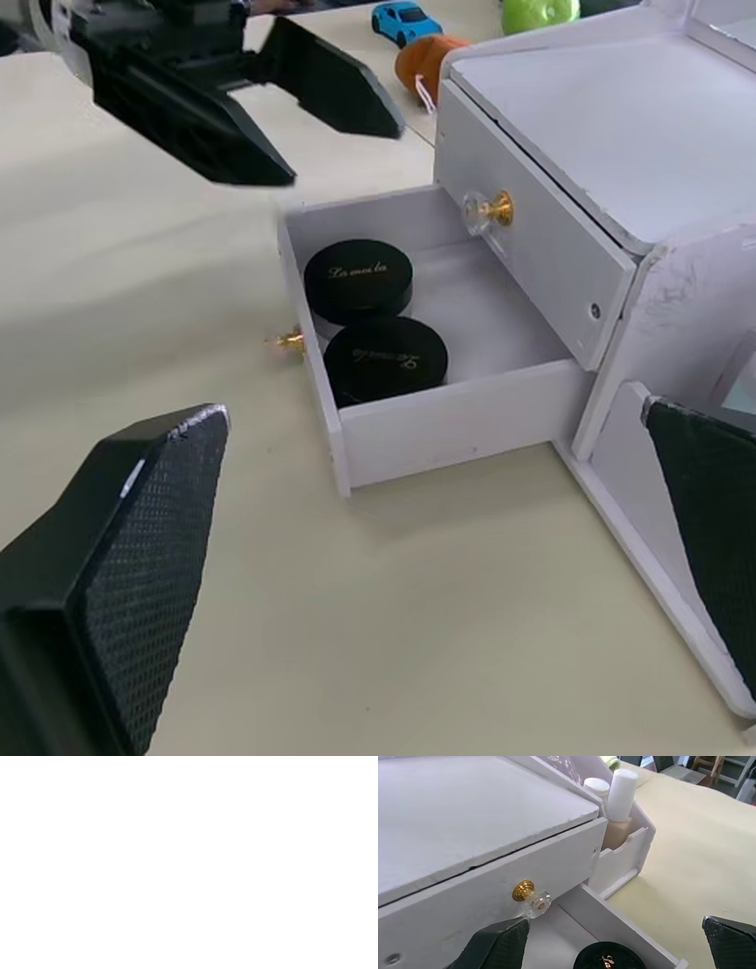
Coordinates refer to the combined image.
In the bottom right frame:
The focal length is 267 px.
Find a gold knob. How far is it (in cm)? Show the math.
Location: (527, 893)
Edge pixels: (513, 898), (532, 882)
Span in the image = √((532 - 513)² + (898 - 882)²) = 25 px
Real span ≈ 1.4 cm
Depth = focal length × real span / span in the image = 267 × 1.4 / 25 = 15.0 cm
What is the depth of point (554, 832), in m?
0.152
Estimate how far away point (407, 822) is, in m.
0.133
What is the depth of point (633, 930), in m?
0.190
